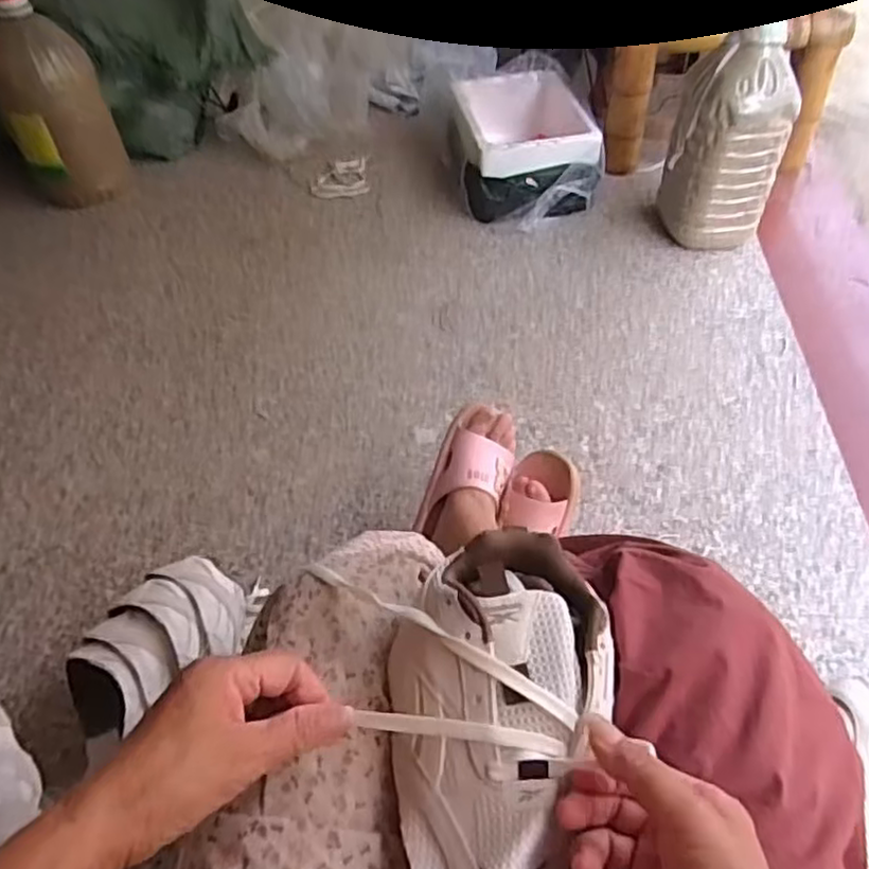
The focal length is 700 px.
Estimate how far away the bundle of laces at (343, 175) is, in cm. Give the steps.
Edge pixels: (310, 183), (367, 175)
Physical size ≈ 12.8 cm
Size in the image = √((367 - 310)² + (183 - 175)²) = 58 px
Depth = focal length × physical size / size in the image = 700 × 12.8 / 58 = 154.5 cm
